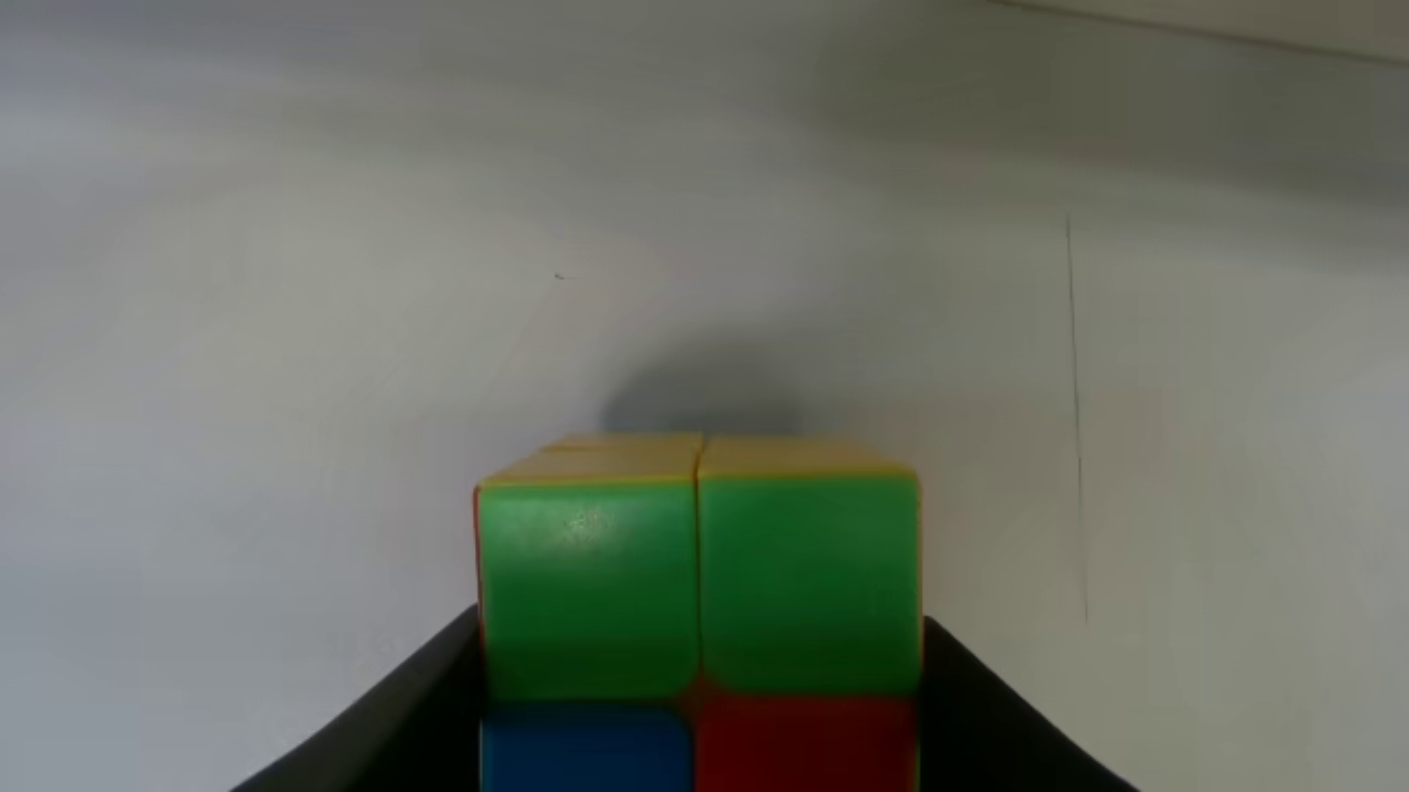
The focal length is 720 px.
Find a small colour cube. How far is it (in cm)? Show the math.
Position in the image: (555, 749)
Edge pixels: (483, 749), (690, 749)
Span in the image = 690 - 483 = 207 px
True span ≈ 2.5 cm
Distance = focal length × true span / span in the image = 720 × 2.5 / 207 = 8.7 cm
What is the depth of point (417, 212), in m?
0.165
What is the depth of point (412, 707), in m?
0.074
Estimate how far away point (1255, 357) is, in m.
0.190
